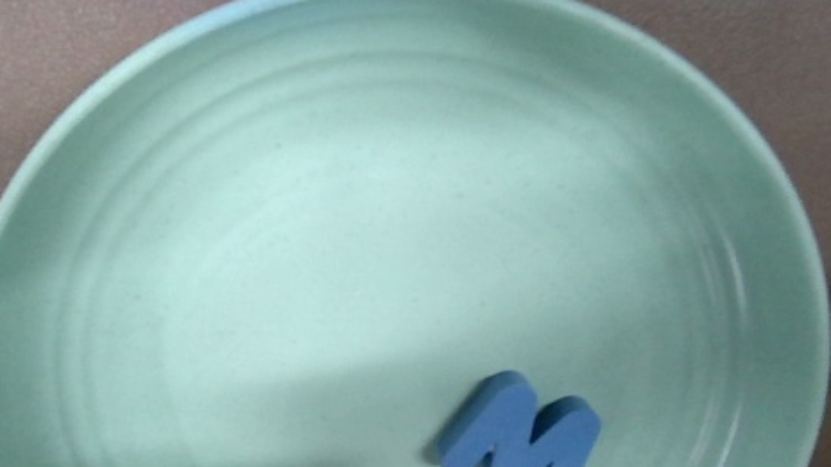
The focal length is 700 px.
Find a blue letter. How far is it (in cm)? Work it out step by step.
Position in the image: (545, 451)
Edges: (459, 413), (585, 464)
Size in pixels = sqrt((585 - 459)^2 + (464 - 413)^2) = 136 px
True size: about 3.6 cm
Distance from the camera = focal length * true size / size in pixels = 700 * 3.6 / 136 = 18.5 cm
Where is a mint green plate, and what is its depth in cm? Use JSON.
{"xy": [362, 194], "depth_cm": 16.4}
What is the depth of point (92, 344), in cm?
17.3
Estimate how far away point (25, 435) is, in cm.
16.9
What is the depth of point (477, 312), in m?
0.176
